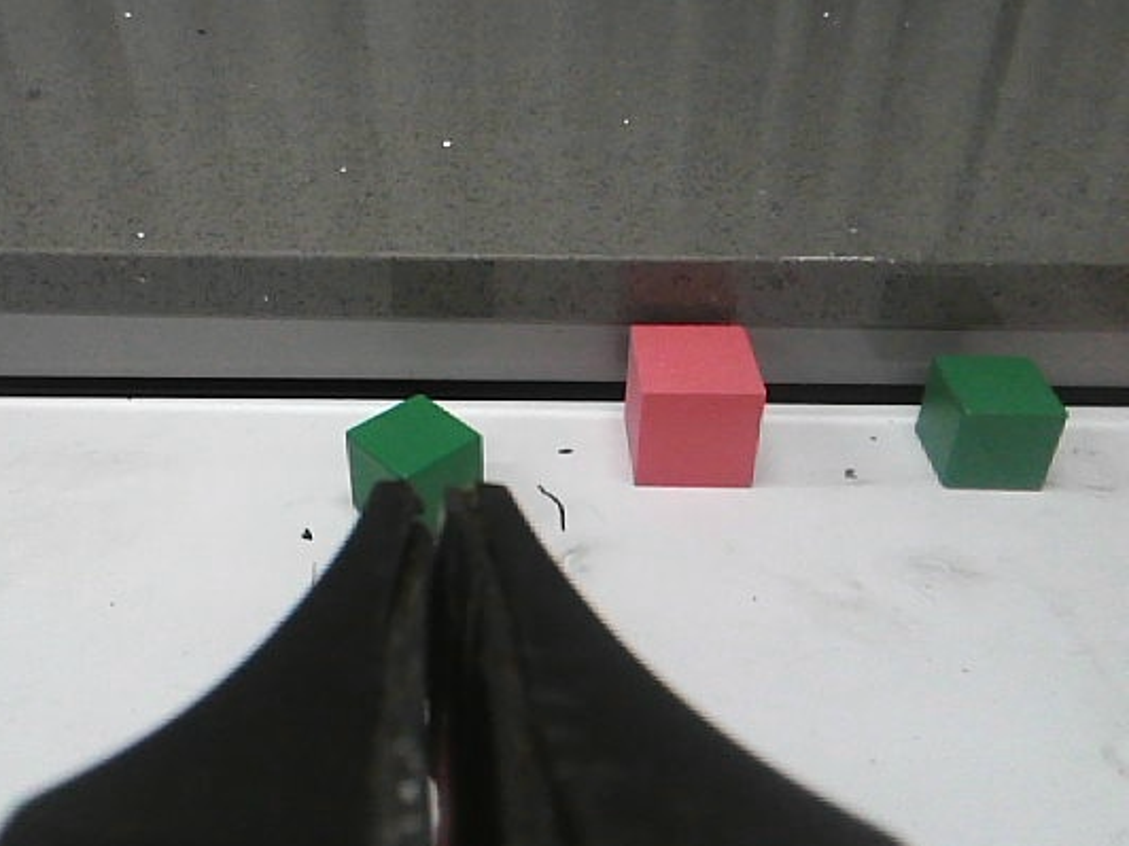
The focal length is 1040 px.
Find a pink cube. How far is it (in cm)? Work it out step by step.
Pixel: (692, 389)
Edge pixels: (696, 327), (696, 484)
Span in pixels = 484 − 327 = 157 px
Real span ≈ 8.1 cm
Distance from the camera = focal length × real span / span in pixels = 1040 × 8.1 / 157 = 53.7 cm
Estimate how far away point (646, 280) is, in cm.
55.1
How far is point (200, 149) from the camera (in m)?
0.679
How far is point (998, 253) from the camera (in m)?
0.537
